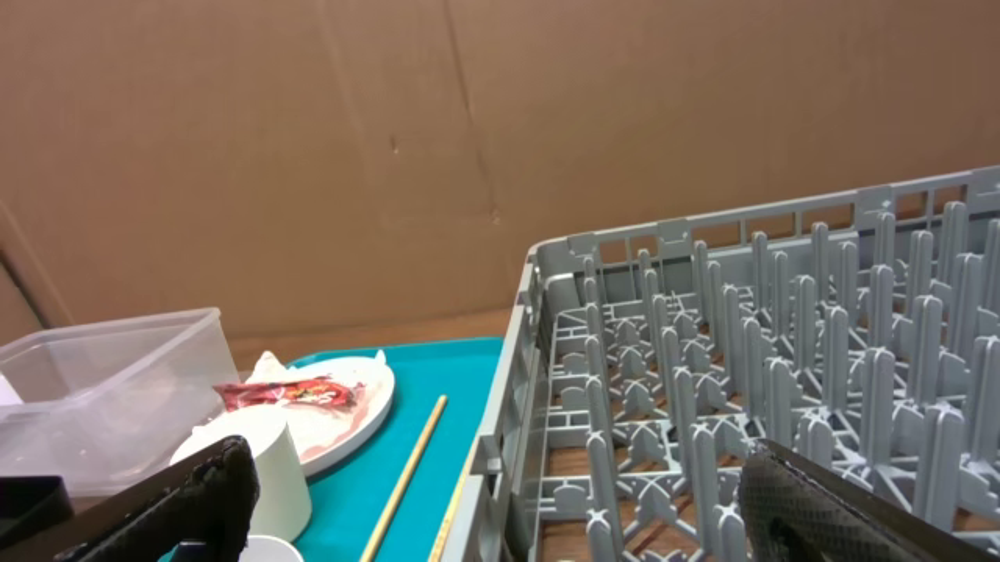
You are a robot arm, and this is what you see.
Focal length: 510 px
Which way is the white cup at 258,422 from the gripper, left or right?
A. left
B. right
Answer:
A.
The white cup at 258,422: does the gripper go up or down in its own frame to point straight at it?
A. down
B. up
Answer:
A.
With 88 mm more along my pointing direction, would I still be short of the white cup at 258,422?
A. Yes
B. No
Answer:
A.
